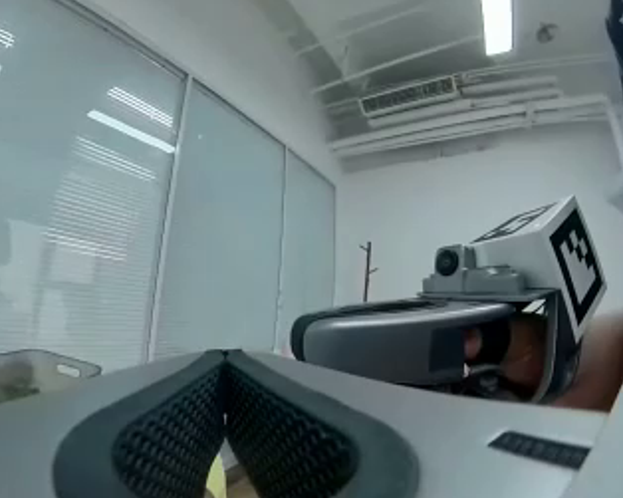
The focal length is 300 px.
[INFO] dist the surface at x=473, y=46 to the surface at x=487, y=143: 0.9 meters
[INFO] the surface at x=167, y=312 camera depth: 1.3 meters
[INFO] depth of the surface at x=487, y=143: 2.9 meters
[INFO] farther from lens, the surface at x=98, y=235 or the surface at x=473, y=46: the surface at x=473, y=46
[INFO] farther one between the surface at x=58, y=125 and the surface at x=153, y=310: the surface at x=153, y=310
[INFO] estimated depth of the surface at x=70, y=46: 0.8 meters
